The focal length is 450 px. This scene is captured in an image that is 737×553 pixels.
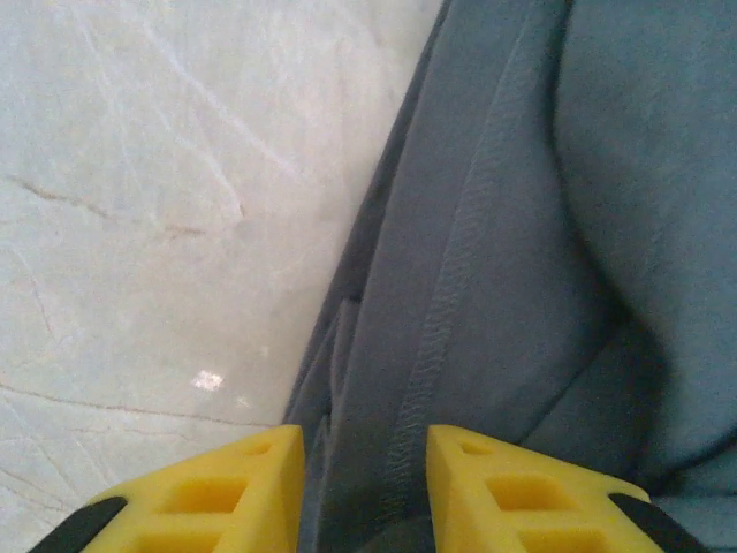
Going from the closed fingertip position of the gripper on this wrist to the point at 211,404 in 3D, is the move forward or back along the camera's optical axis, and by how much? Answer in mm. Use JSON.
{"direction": "forward", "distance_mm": 25}

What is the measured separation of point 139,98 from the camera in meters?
0.11

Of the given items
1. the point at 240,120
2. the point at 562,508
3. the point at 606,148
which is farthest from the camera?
the point at 240,120

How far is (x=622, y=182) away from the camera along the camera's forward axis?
8.2cm

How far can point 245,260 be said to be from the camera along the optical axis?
111 mm

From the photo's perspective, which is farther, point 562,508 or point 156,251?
point 156,251

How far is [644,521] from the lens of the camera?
5.7 centimetres

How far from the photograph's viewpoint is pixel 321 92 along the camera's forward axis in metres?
0.10

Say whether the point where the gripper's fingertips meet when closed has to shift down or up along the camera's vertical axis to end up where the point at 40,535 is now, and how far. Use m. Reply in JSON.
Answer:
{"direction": "down", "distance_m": 0.037}

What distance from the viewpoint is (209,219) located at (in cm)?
11.0

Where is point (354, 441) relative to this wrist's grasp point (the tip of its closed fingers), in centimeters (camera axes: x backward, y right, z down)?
(-0.4, -0.2, 0.0)

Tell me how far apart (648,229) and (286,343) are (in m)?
0.08

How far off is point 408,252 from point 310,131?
0.124 feet

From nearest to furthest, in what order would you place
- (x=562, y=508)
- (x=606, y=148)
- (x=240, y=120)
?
1. (x=562, y=508)
2. (x=606, y=148)
3. (x=240, y=120)

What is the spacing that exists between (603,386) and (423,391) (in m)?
0.04

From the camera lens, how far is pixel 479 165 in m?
0.09

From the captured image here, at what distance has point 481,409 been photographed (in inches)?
3.93

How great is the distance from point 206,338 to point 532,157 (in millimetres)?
87

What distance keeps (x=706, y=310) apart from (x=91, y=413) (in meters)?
0.14

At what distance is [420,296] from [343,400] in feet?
0.09

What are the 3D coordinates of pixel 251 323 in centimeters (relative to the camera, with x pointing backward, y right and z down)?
(-11.3, -2.8, 1.1)

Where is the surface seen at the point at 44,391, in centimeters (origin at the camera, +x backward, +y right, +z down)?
(-11.8, -8.4, 3.0)

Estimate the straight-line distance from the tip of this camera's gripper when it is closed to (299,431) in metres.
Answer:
0.01

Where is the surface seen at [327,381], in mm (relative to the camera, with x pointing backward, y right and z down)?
(-110, -8, 25)

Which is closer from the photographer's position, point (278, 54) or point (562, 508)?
point (562, 508)

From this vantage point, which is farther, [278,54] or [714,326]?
[278,54]

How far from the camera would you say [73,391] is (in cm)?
11.8
